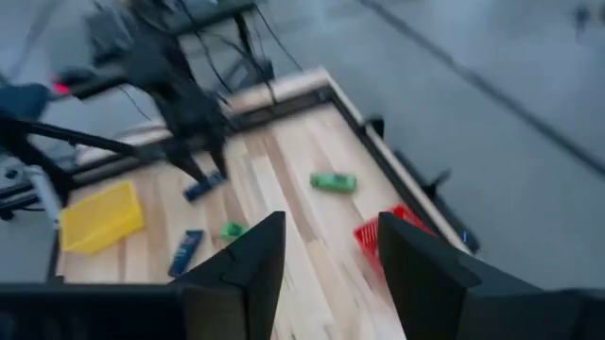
Prompt: Who's farther from the camera here, the point at 482,57 or the point at 458,264?
Response: The point at 482,57 is further away.

Prompt: How long would a straight line from the point at 191,154 to the point at 458,264 be?
Response: Roughly 18.7 in in a straight line.

Prompt: Tell me the distance between the camera and the point at 140,60.
Response: Around 16.8 in.

Prompt: Which is closer to where the photo was taken from, the point at 514,114 or the point at 82,176?
Response: The point at 82,176, I think.

Prompt: Is the point at 191,154 nearer to the camera than the point at 340,228, or the other way round?
Response: The point at 191,154 is closest.

Prompt: The point at 340,228 and the point at 82,176: distance?
Response: About 26.0 in, straight-line.

Prompt: Checking: how far is the point at 482,57 from the point at 514,114?
Response: Just about 27.0 in.

